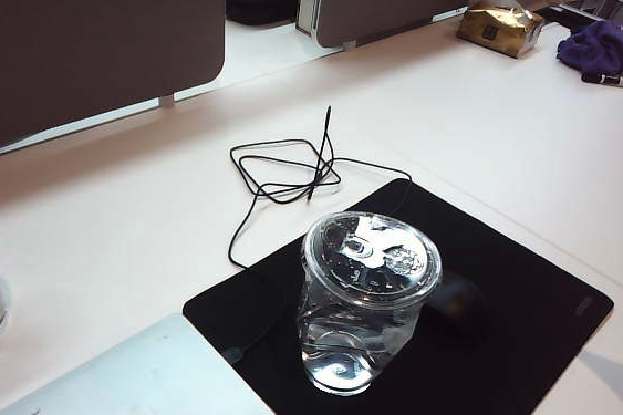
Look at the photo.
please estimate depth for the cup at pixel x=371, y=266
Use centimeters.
Close to 34.5 cm.
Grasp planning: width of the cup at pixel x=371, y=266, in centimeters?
8.7 cm wide.
